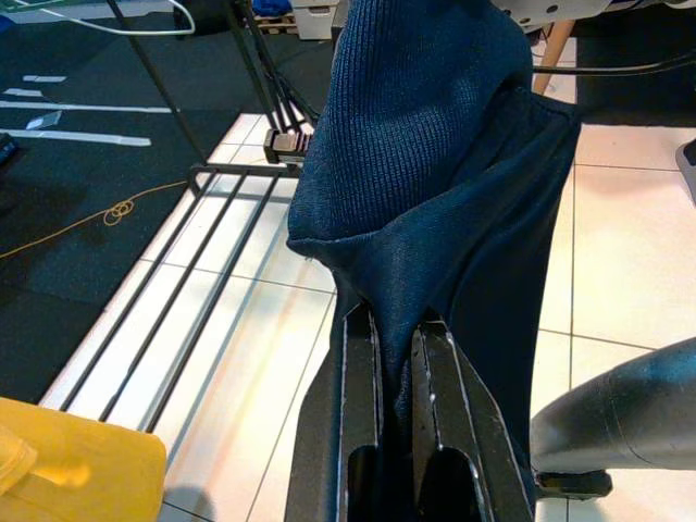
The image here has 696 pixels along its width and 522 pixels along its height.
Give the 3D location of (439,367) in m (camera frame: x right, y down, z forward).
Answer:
(0.015, 0.018, 0.074)

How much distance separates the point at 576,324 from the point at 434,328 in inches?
39.82

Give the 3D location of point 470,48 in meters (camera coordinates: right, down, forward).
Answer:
(0.036, -0.064, 0.134)

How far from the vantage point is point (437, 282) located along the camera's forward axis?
3.56 inches

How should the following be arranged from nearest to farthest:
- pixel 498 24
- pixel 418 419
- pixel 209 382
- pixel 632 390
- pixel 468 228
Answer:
pixel 418 419 → pixel 468 228 → pixel 498 24 → pixel 632 390 → pixel 209 382

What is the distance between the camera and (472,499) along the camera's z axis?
0.201ft

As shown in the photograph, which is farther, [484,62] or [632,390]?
[632,390]

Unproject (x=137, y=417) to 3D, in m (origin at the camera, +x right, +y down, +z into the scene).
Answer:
(-0.475, 0.351, 0.971)

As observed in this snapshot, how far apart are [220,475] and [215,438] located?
0.075m

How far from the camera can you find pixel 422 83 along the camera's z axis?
11.5 cm

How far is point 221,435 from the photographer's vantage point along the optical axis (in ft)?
3.045

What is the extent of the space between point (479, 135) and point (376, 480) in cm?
9.9

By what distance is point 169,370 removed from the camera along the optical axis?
40.43 inches

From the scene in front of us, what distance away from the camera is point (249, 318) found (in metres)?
1.098

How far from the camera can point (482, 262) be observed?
0.382 feet

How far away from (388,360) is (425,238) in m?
0.027

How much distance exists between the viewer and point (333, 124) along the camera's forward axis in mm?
103

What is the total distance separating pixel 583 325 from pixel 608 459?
54.7 centimetres

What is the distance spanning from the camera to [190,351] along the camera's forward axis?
104.9 centimetres

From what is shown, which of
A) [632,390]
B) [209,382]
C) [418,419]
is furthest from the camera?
[209,382]

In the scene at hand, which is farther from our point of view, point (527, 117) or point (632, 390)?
point (632, 390)

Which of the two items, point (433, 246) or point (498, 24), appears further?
point (498, 24)

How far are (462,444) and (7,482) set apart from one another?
624 mm
